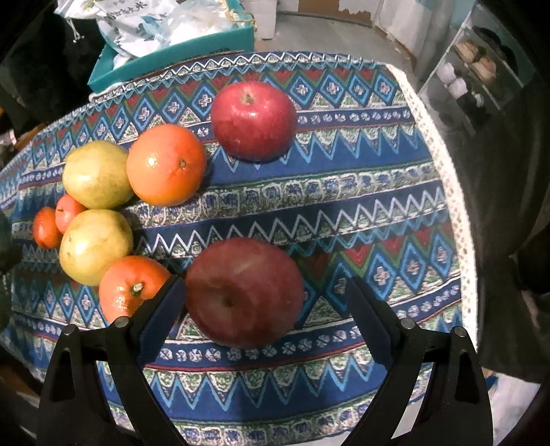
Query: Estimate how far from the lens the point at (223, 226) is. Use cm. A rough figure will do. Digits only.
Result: 18
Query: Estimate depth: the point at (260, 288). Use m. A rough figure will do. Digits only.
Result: 0.10
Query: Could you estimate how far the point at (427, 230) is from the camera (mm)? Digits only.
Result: 158
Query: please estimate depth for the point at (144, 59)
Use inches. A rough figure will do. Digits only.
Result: 10
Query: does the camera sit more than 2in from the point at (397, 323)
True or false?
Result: True
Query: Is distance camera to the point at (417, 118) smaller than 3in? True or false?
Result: False
